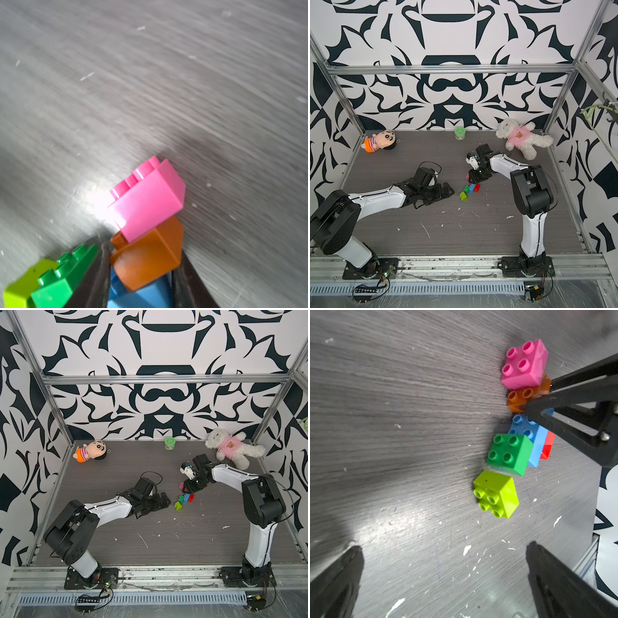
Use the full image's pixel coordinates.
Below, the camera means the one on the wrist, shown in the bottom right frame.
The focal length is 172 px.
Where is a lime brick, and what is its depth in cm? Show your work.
Pixel: (499, 488)
Opposite edges: (474, 489), (518, 501)
Size in the image = √((518 − 474)² + (501 − 489)²) = 46 px
Physical size ≈ 4.1 cm
Depth = focal length × physical size / size in the image = 172 × 4.1 / 46 = 15.3 cm
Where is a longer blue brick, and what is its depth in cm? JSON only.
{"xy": [536, 449], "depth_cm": 16.6}
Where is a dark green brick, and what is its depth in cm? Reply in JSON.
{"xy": [508, 453], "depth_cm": 15.3}
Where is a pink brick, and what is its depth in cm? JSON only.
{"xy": [524, 363], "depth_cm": 15.2}
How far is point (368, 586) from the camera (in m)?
0.114
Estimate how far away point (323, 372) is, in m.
0.086
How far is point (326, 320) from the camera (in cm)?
8.4
